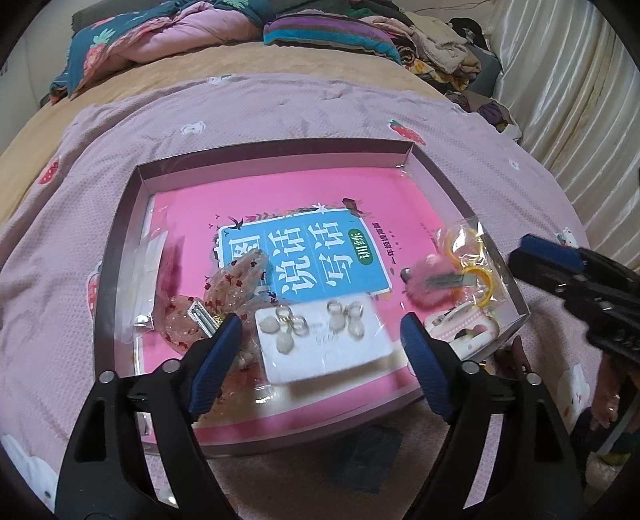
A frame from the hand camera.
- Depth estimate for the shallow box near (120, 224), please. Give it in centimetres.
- 14.7cm
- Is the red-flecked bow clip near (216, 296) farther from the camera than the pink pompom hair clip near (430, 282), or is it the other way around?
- the pink pompom hair clip
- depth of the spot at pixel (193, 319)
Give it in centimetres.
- 12.4cm
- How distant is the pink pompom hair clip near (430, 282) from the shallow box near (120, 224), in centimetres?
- 24.1cm
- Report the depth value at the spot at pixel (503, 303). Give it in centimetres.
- 16.9cm
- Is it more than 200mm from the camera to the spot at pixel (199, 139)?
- yes
